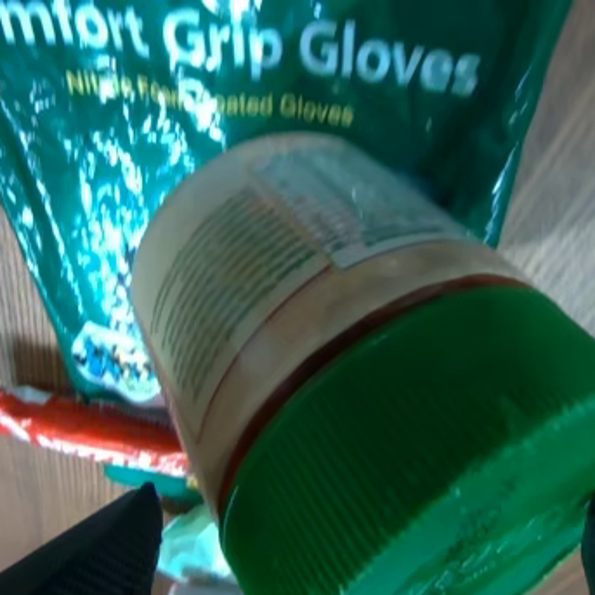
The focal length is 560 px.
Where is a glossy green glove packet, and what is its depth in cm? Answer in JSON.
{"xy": [111, 89], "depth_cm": 12.8}
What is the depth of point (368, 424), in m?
0.070
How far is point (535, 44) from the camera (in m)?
0.114
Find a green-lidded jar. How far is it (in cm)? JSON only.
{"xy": [408, 415], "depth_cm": 7.0}
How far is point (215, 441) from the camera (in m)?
0.085
